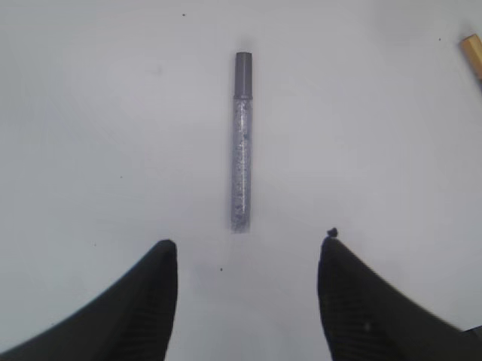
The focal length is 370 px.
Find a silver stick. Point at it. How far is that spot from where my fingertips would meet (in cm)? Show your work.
Where the fingertips would meet: at (249, 277), depth: about 12.0 cm
Silver stick: at (241, 144), depth: about 26.3 cm
Forward = object depth - fingertip depth = 26.3 - 12.0 = 14.3 cm
Right of the fingertips: about -0.3 cm
Down from the fingertips: about -5.3 cm
Distance = sqrt(forward^2 + right^2 + down^2) = sqrt(14.3^2 + (-0.3)^2 + (-5.3)^2) = 15.3 cm
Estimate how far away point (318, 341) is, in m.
0.29
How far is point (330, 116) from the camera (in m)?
0.28
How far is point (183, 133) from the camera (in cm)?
26.9
